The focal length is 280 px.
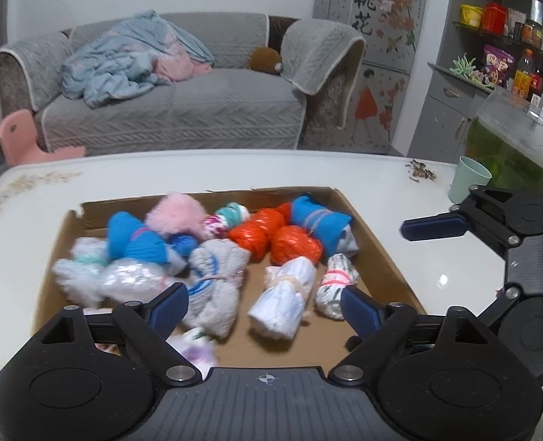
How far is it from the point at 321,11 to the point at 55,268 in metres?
1.827

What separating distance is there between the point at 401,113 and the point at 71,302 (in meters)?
1.833

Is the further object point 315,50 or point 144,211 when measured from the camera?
point 315,50

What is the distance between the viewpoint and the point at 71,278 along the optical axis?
0.197 metres

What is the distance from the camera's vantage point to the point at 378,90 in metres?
1.427

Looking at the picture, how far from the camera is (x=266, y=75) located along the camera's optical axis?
1.345 meters

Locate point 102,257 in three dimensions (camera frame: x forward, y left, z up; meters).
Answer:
(0.238, 0.162, -0.036)

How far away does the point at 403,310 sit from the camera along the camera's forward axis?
0.100 m

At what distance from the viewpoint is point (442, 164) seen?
631 millimetres

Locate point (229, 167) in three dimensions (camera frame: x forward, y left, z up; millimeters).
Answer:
(462, 70, 88)

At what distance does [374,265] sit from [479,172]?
1.282 ft

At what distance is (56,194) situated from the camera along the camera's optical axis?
35.6 cm

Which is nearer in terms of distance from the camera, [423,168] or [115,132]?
[423,168]

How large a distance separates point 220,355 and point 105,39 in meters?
1.522

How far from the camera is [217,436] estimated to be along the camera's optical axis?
0.121 ft

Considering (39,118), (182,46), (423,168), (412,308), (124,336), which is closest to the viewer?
(124,336)

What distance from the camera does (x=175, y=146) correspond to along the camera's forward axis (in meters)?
1.116

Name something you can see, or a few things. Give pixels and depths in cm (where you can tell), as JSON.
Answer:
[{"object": "white-green roll", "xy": [336, 282]}, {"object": "cardboard box", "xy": [382, 254], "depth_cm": 26.9}, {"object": "white paper roll", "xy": [284, 297], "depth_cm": 22.5}, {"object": "white table", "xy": [199, 168], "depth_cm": 45.0}]
